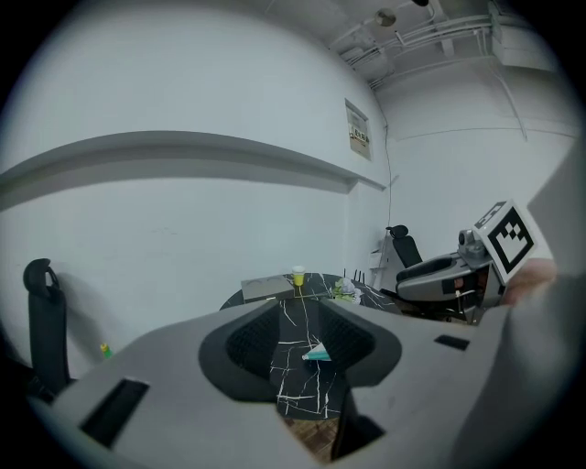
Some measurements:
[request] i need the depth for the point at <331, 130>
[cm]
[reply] Approximately 86.0 cm
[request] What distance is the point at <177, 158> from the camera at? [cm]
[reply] Approximately 48.4 cm
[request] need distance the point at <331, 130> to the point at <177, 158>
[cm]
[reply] Approximately 98.5 cm
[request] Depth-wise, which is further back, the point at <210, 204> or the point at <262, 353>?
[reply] The point at <210, 204>
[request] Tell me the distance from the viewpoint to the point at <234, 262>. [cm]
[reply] Approximately 71.7 cm
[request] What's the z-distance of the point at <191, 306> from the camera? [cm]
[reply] Approximately 58.1 cm
